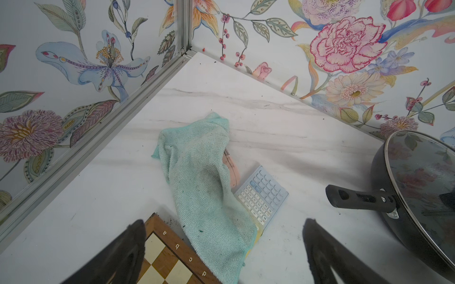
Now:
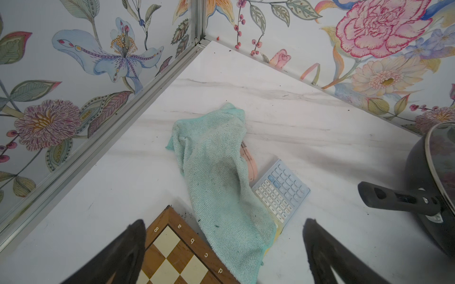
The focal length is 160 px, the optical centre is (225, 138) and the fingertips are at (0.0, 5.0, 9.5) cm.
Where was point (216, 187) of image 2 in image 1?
[201, 193]
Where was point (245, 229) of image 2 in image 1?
[228, 233]
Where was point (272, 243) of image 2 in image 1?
[253, 245]
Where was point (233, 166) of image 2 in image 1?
[216, 173]
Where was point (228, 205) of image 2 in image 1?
[211, 211]
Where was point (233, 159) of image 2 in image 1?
[216, 167]
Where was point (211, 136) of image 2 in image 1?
[196, 145]
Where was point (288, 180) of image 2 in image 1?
[269, 185]
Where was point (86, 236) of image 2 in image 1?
[68, 248]
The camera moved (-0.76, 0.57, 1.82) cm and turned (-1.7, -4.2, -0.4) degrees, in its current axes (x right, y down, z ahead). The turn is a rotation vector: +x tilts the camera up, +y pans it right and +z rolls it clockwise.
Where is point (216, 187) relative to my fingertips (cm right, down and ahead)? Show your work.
Same point in image 1: (201, 193)
Lens distortion: small
Corrected for the turn = (201, 193) rotated by (1.7, 4.2, 0.4) degrees = (213, 187)
Shift in x = 213 - 216 = -3 px, too small to triangulate
Depth ≈ 24.4 cm
Right of the camera ≈ -1.3 cm
Down from the camera ≈ 6.9 cm
Offset = (right, down, depth) - fingertips = (-1.3, 6.9, 24.4) - (0.0, 5.0, 9.5) = (-1.3, 1.9, 14.9) cm
If I closed now, would that point be between the fingertips? no
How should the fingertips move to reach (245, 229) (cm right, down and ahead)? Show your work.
Same point in image 1: (228, 233)
Lens distortion: small
Corrected for the turn = (228, 233) rotated by (1.7, 4.2, 0.4) degrees = (239, 227)
Shift in x = 239 - 245 = -6 px, too small to triangulate
Depth ≈ 23.3 cm
Right of the camera ≈ 2.9 cm
Down from the camera ≈ 12.5 cm
Offset = (right, down, depth) - fingertips = (2.9, 12.5, 23.3) - (0.0, 5.0, 9.5) = (2.9, 7.5, 13.8) cm
If I closed now, would that point be between the fingertips? no
